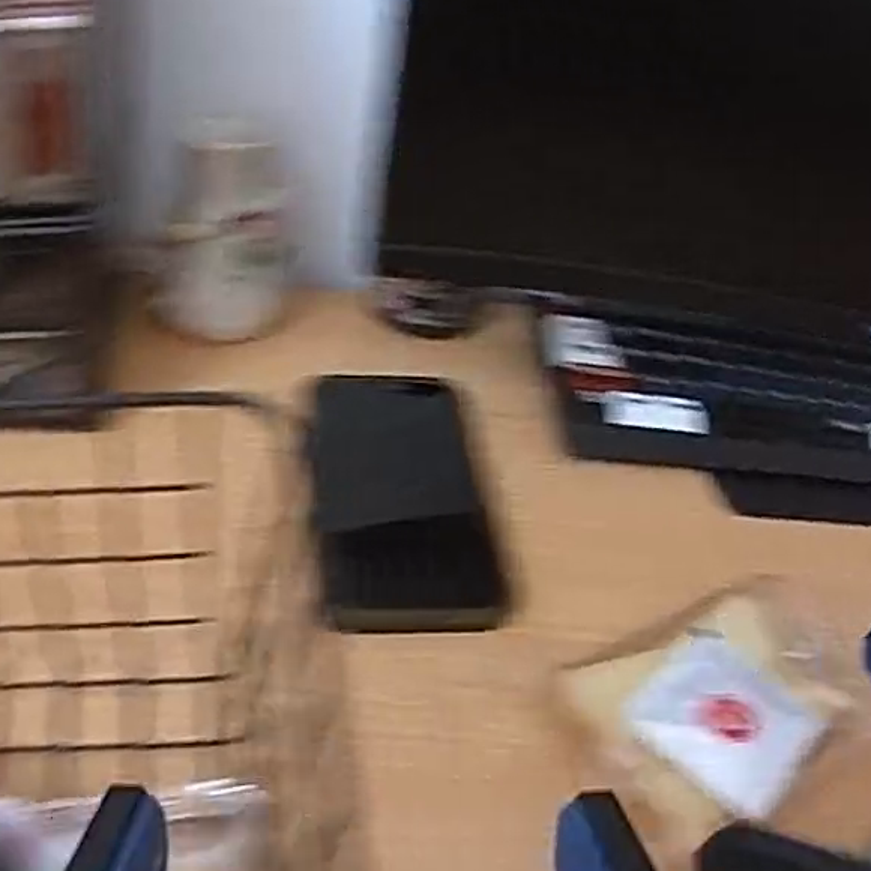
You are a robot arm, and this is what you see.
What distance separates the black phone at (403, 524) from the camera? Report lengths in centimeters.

39.3

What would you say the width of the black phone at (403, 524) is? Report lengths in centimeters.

7.5

